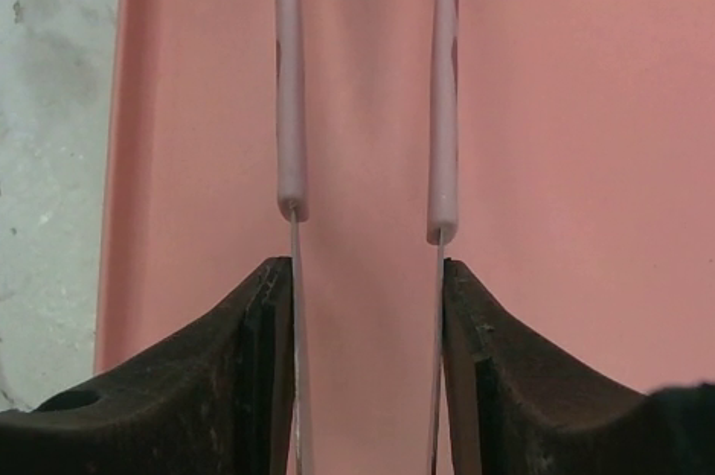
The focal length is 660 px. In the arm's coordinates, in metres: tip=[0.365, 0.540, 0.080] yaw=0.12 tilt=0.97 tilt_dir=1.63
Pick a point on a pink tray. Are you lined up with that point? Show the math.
Pink tray: pixel (651, 23)
Spot straight below the gripper: (362, 267)
Gap right in the image ≈ 0.094 m
Gap up in the image ≈ 0.076 m
Image right, in the arm's axes = (cos(yaw), sin(yaw)) = (cos(0.12), sin(0.12)) = (0.993, 0.120)
Image up, in the arm's axes = (-sin(yaw), cos(yaw)) = (-0.120, 0.993)
Move = gap right · image right + gap up · image up = 0.094 · (0.993, 0.120) + 0.076 · (-0.120, 0.993) = (0.084, 0.087) m
Target = tip + move = (0.365, 0.540) + (0.084, 0.087) = (0.449, 0.627) m
Distance to move = √(0.084² + 0.087²) = 0.121 m
Lined up (within 0.02 m)? 0.121 ≥ 0.02, so no
